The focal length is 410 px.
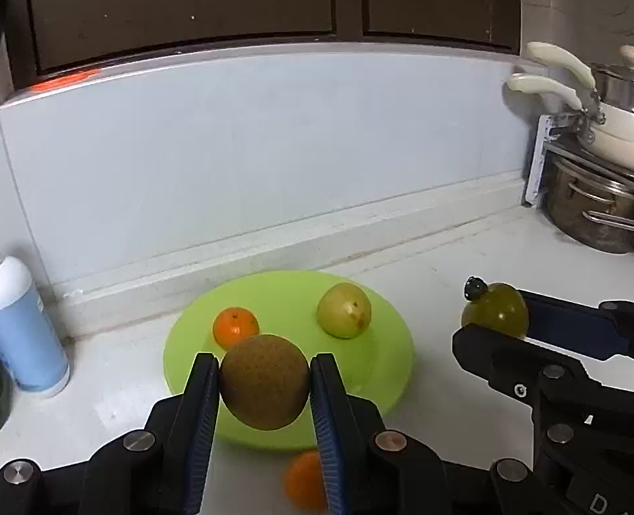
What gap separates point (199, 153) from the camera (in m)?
0.365

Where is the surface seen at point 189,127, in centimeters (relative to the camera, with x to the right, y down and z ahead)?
(-11.5, -12.1, 34.8)

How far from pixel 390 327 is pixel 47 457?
32.5 centimetres

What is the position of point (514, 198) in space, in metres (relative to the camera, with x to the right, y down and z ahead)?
(0.343, -0.101, 0.639)

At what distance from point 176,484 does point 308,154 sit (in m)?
0.391

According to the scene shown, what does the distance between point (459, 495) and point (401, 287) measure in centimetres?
39.4

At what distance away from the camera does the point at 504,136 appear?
579 mm

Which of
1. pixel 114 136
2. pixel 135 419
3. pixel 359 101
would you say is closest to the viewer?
pixel 135 419

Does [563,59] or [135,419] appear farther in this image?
[563,59]

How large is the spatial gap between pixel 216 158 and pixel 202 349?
0.182 metres

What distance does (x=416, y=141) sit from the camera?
0.492 metres

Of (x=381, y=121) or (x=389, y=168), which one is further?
(x=389, y=168)

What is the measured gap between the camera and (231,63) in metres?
0.337

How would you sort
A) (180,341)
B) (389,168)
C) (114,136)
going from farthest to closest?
(389,168) → (180,341) → (114,136)

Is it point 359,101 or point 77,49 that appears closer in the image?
point 77,49

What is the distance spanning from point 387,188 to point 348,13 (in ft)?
0.740

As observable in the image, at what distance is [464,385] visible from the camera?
335 mm

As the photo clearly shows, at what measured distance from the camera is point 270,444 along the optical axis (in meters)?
0.266

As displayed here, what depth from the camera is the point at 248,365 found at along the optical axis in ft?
0.364

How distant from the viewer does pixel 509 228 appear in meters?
0.586

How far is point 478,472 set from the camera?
74 mm

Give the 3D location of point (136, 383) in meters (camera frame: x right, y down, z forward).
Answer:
(-0.160, 0.114, 0.327)

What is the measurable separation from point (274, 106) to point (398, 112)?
162 mm
